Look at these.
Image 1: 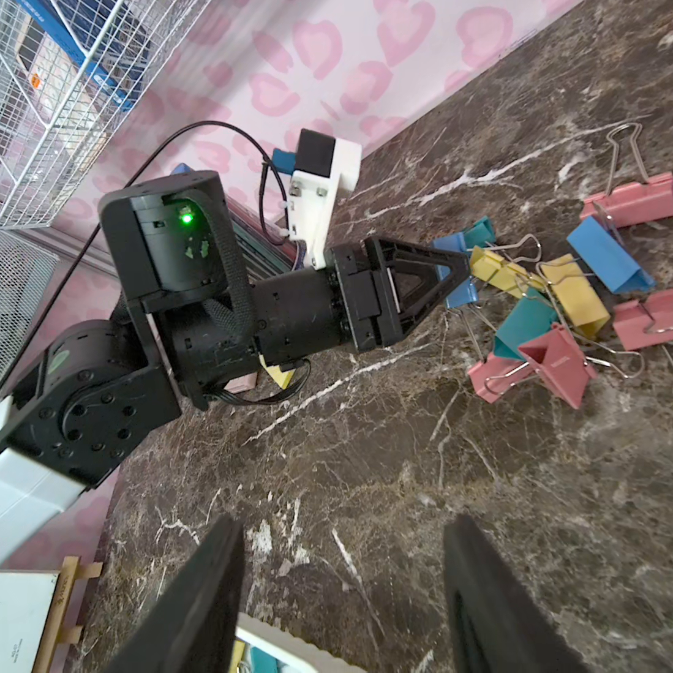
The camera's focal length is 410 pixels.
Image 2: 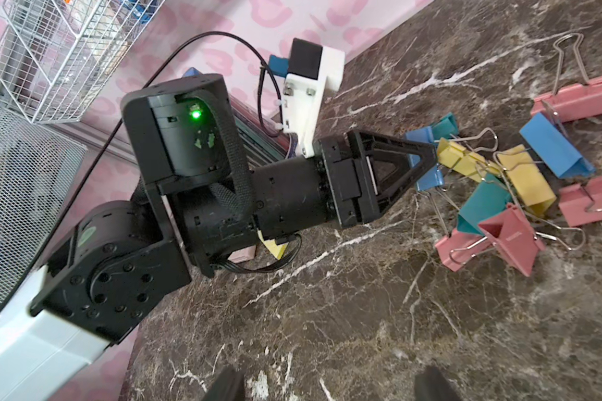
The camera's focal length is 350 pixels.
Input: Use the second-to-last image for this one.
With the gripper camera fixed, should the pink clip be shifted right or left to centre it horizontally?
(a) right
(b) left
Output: b
